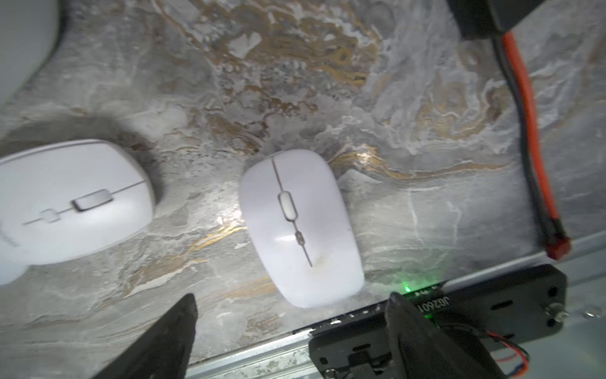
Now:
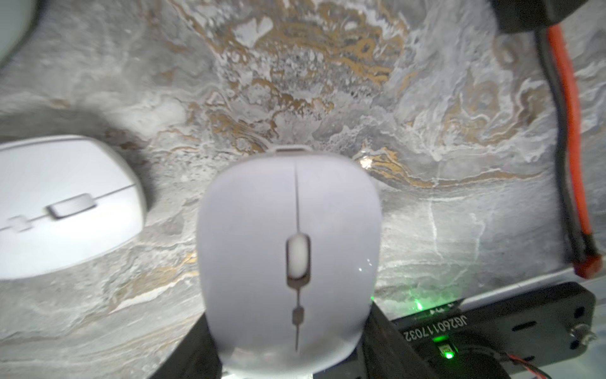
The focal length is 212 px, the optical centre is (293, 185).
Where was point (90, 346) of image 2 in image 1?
[107, 328]
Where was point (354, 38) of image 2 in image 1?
[333, 47]
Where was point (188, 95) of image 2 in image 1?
[189, 102]
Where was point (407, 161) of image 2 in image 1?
[386, 155]
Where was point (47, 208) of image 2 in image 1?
[72, 202]
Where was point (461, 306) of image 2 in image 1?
[444, 288]
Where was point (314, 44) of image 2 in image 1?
[298, 54]
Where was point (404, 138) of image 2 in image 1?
[382, 135]
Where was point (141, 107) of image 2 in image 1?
[149, 113]
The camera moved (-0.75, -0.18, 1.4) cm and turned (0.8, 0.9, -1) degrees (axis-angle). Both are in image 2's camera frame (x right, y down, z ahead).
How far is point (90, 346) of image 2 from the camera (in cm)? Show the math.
Match in image 1: (107, 328)
Lens distortion: small, but non-square pixels can throw off triangulation
Estimated depth ≈ 16.1 cm
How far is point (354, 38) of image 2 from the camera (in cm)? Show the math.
Match in image 1: (333, 47)
Lens distortion: small, but non-square pixels can throw off triangulation
Estimated depth ≈ 9.3 cm
